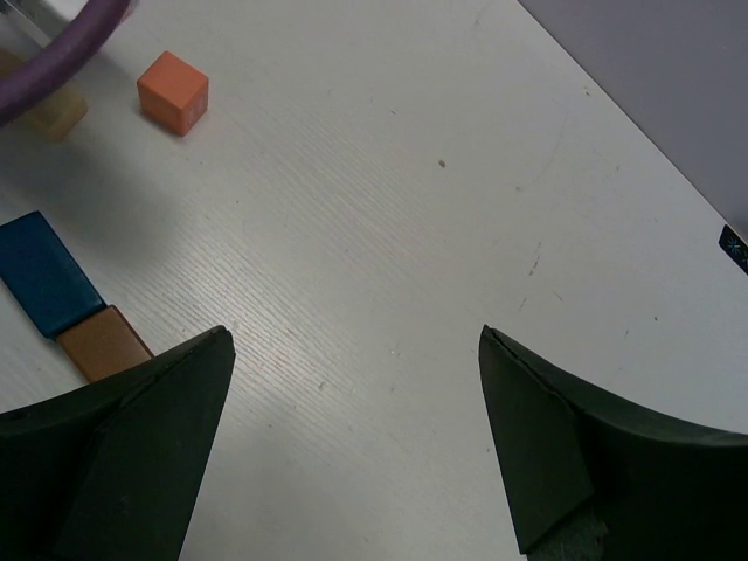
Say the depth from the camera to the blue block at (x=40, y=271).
The z-distance from the camera to the blue block at (x=40, y=271) is 22.0 centimeters.
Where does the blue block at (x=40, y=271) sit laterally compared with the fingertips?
To line the gripper up with the blue block at (x=40, y=271), it needs to move 15.6 centimeters left.
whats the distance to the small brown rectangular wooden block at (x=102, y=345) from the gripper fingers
The small brown rectangular wooden block at (x=102, y=345) is located 14.6 centimeters from the end effector's fingertips.
